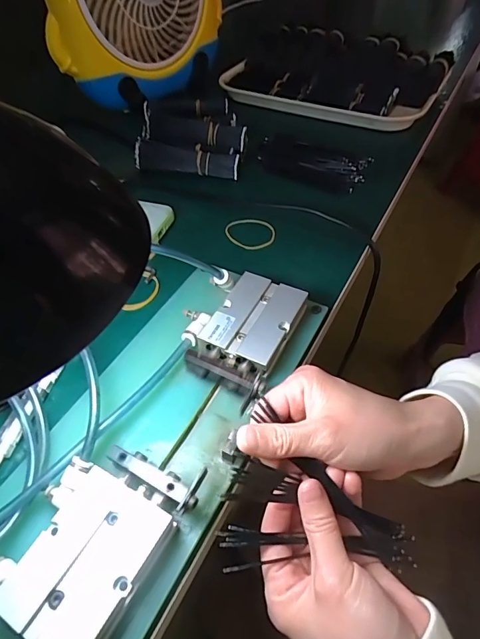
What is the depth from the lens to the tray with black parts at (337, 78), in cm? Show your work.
Opposite edges: (243, 57), (439, 93)
Actual size parallel to the image plane: about 28.5 cm
Size in the image = sqrt((439 - 243)^2 + (93 - 57)^2) = 199 px
Focal length: about 400 px
Depth = focal length * actual size / size in the image = 400 * 28.5 / 199 = 57.3 cm
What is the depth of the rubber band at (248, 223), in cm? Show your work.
Opposite edges: (224, 234), (276, 234)
Actual size parallel to the image plane: about 5.1 cm
Size in the image = 276 - 224 = 52 px
Depth = focal length * actual size / size in the image = 400 * 5.1 / 52 = 39.2 cm
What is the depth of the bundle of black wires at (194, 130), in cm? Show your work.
Opposite edges: (144, 127), (246, 127)
Actual size parallel to the image plane: about 11.9 cm
Size in the image = 246 - 144 = 102 px
Depth = focal length * actual size / size in the image = 400 * 11.9 / 102 = 46.7 cm
